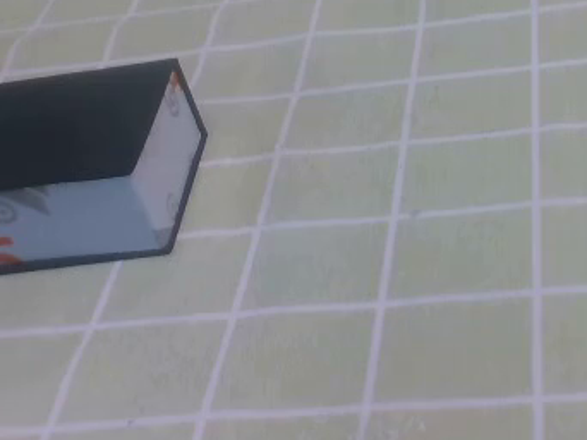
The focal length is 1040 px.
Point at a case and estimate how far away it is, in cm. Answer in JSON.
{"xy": [43, 171], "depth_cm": 34.4}
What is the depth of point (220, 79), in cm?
45.9
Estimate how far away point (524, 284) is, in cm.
33.2
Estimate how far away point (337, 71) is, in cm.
44.9
